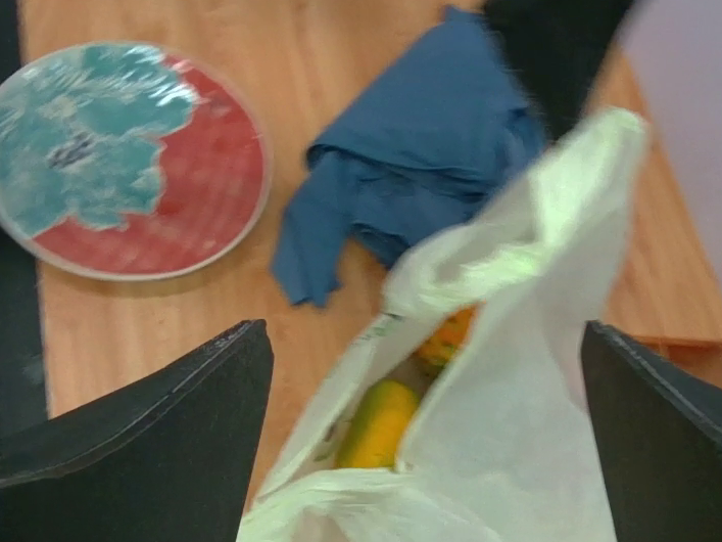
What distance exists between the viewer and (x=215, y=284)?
0.56 m

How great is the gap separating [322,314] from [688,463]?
1.630 ft

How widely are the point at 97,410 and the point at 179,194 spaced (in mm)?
488

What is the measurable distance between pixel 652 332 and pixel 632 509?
2.077 ft

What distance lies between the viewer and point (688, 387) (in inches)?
3.79

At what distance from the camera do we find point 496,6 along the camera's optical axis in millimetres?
272

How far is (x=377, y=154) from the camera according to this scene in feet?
1.99

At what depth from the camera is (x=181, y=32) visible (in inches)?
24.92

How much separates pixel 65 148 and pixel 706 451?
0.55 metres

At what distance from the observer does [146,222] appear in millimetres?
547

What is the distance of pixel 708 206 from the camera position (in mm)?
754

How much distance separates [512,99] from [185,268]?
0.36 meters

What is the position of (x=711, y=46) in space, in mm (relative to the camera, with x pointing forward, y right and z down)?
(729, 412, -264)

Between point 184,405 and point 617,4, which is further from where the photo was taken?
point 617,4

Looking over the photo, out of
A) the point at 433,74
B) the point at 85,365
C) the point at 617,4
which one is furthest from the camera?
the point at 433,74

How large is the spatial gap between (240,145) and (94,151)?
0.382ft

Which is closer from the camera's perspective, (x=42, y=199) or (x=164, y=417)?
(x=164, y=417)

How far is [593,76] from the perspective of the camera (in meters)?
0.29

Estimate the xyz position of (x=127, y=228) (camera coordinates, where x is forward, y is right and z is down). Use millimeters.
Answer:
(538, -182, -33)

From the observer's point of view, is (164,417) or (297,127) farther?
(297,127)

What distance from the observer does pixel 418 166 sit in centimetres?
60.6

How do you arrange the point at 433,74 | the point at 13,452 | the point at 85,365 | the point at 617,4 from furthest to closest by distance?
the point at 433,74
the point at 85,365
the point at 617,4
the point at 13,452

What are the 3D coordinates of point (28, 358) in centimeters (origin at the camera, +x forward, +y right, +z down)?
(50.0, -23.8, 6.3)
